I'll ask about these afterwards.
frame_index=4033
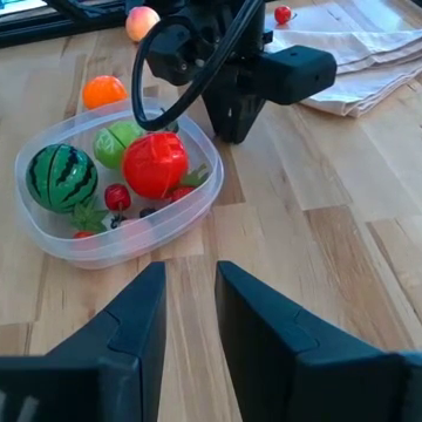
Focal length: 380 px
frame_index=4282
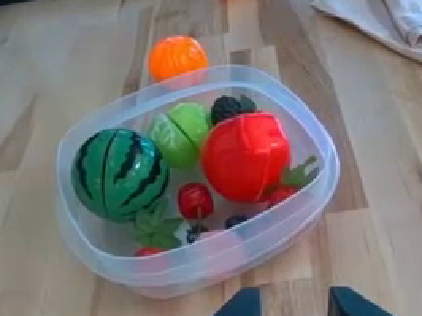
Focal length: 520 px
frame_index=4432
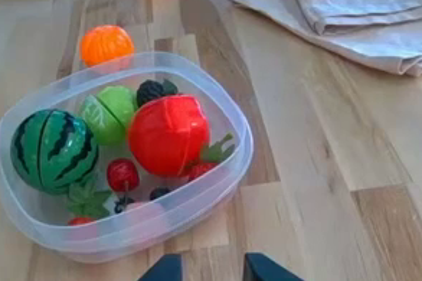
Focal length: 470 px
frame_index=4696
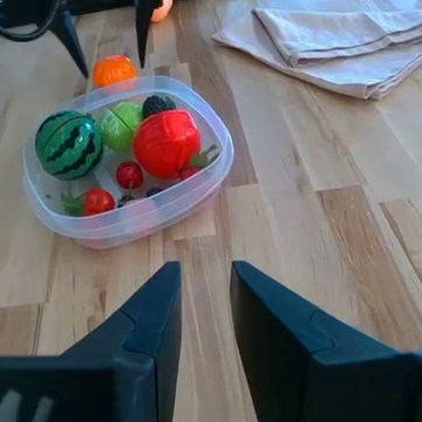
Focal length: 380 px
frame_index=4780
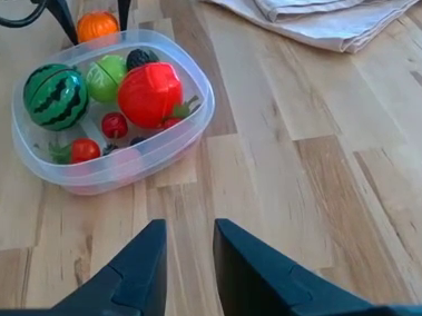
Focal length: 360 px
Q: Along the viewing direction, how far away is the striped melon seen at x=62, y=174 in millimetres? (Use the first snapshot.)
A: The striped melon seen at x=62, y=174 appears at a camera distance of 303 mm.
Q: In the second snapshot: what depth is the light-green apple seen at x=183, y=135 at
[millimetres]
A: The light-green apple seen at x=183, y=135 lies at roughly 326 mm from the camera.
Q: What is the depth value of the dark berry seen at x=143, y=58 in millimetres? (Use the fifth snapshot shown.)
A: The camera sees the dark berry seen at x=143, y=58 at a depth of 323 mm.
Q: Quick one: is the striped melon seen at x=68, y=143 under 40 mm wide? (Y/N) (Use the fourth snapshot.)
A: N
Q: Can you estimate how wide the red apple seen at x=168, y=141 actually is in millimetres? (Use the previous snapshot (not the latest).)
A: Edge to edge, the red apple seen at x=168, y=141 spans 57 mm.
